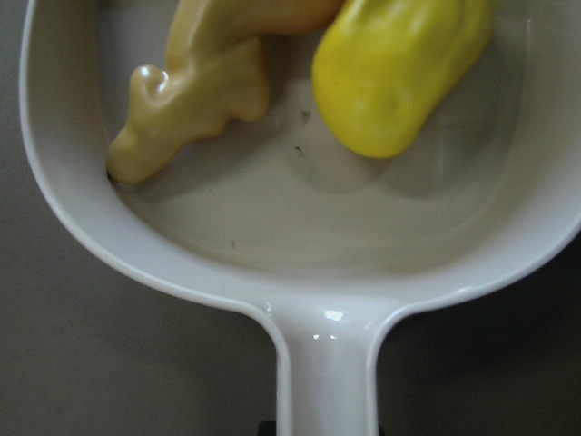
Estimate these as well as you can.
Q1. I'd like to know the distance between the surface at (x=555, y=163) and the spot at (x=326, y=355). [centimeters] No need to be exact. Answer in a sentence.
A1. The surface at (x=555, y=163) and the spot at (x=326, y=355) are 12 centimeters apart.

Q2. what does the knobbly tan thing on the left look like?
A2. a piece of ginger root

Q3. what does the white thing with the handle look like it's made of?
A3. it looks like it's made of smooth plastic.

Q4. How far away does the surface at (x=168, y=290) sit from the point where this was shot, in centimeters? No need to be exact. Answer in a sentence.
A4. Along the camera's viewing axis, the surface at (x=168, y=290) is 14 centimeters out.

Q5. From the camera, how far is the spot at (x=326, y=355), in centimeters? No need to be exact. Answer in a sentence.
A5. Along the camera's viewing axis, the spot at (x=326, y=355) is 13 centimeters out.

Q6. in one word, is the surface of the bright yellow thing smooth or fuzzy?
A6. smooth

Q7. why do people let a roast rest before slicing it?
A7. resting helps the meat hold on to its juices when it's cut.

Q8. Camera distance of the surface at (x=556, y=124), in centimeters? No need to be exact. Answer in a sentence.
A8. The photo places the surface at (x=556, y=124) at a depth of 18 centimeters.

